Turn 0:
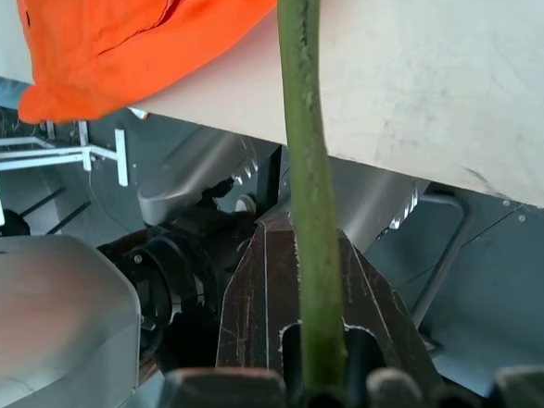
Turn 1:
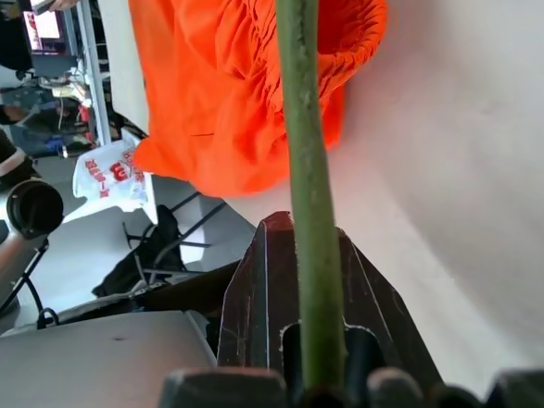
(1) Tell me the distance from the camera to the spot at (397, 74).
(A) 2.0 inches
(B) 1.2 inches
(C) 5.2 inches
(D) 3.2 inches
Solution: (C) 5.2 inches
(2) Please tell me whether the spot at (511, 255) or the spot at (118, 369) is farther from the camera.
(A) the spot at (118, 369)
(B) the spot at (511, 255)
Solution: (A) the spot at (118, 369)
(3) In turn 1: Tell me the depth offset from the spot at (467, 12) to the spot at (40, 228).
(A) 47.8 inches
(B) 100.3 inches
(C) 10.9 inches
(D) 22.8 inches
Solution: (C) 10.9 inches
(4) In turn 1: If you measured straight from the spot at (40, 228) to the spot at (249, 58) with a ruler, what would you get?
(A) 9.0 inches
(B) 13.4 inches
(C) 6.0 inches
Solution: (B) 13.4 inches
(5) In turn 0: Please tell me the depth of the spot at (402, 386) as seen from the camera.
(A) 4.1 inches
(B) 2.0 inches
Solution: (B) 2.0 inches
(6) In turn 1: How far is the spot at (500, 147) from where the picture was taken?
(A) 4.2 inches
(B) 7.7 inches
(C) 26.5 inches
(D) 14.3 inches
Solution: (A) 4.2 inches
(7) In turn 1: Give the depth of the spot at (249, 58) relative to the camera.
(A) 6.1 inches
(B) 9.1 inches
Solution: (A) 6.1 inches
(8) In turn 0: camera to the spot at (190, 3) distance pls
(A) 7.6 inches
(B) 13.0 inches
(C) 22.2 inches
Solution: (A) 7.6 inches
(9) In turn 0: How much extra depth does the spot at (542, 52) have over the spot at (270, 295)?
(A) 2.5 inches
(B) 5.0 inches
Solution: (A) 2.5 inches
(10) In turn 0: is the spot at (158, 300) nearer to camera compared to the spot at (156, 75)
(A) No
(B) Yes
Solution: (A) No
